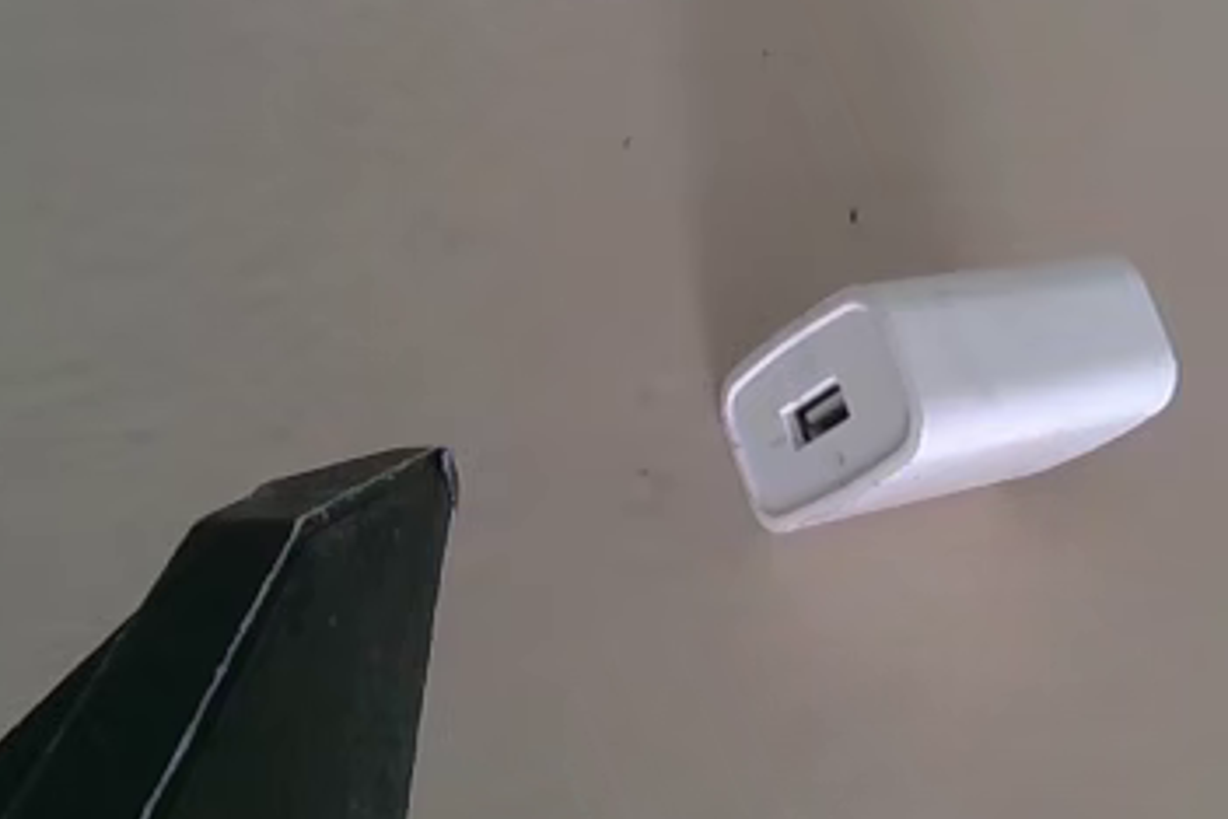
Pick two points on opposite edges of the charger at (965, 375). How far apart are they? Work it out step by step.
Physical size ≈ 6.3 cm
Endpoints: (725, 433), (1167, 328)
Size in pixels = sqrt((1167 - 725)^2 + (433 - 328)^2) = 454 px
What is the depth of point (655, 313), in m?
0.202
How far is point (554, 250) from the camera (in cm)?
19.8
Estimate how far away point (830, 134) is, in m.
0.240
